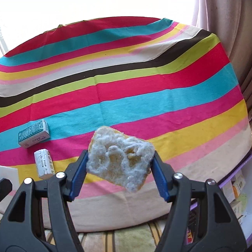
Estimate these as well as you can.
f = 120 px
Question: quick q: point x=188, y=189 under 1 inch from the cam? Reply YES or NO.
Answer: NO

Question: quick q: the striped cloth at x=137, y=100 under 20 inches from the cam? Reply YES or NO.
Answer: YES

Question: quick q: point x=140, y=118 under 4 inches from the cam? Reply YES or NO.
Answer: NO

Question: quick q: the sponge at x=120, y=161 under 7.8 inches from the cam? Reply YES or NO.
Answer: YES

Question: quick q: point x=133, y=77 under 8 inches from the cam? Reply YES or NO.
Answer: NO

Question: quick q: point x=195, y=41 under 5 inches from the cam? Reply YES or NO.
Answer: NO

